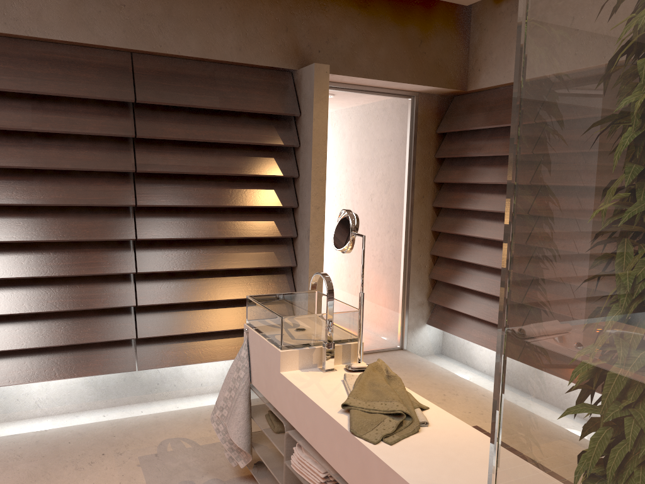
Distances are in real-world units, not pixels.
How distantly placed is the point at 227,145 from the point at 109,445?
69.6 inches

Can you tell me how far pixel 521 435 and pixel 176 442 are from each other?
7.14 ft

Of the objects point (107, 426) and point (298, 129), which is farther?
point (298, 129)

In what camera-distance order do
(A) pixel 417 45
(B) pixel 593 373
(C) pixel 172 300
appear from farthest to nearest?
1. (A) pixel 417 45
2. (C) pixel 172 300
3. (B) pixel 593 373

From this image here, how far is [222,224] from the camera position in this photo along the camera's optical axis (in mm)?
3373

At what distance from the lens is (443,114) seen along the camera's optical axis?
14.2 ft

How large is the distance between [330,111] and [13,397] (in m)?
2.65

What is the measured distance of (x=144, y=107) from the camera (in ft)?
10.3

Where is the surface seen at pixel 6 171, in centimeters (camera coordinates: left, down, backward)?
(163, -36, -289)

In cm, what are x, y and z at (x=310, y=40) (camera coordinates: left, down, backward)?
(7, -127, -353)

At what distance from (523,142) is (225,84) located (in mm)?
2644

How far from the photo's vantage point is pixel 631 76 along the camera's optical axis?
791 millimetres

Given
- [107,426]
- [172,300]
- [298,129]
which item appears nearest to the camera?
[107,426]

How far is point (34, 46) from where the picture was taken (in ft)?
9.60

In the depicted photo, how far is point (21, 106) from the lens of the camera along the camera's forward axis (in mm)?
2864

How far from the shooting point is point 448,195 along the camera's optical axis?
4.28 meters

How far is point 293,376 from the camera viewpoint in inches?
78.9

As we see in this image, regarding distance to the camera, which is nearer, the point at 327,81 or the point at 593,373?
the point at 593,373

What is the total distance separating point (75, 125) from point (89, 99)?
0.19 m

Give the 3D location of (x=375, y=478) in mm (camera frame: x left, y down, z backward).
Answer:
(-137, 615, -1451)

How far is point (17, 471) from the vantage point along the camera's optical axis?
2454 mm

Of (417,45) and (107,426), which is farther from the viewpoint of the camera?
(417,45)

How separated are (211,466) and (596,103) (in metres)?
2.30
